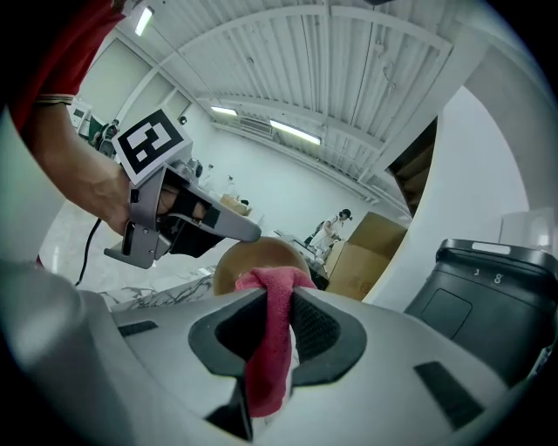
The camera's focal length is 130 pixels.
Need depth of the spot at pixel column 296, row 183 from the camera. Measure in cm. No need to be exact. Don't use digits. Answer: three hundred sixty-seven centimetres
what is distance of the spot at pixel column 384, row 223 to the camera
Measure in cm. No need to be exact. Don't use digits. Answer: sixty-five centimetres
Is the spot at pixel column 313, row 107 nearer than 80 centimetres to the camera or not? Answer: nope
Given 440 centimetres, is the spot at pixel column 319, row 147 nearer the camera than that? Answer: yep
